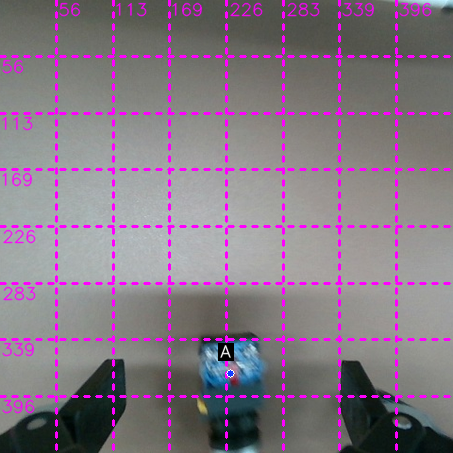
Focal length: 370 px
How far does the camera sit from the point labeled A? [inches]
8
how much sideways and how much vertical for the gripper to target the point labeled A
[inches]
left 0, down 1
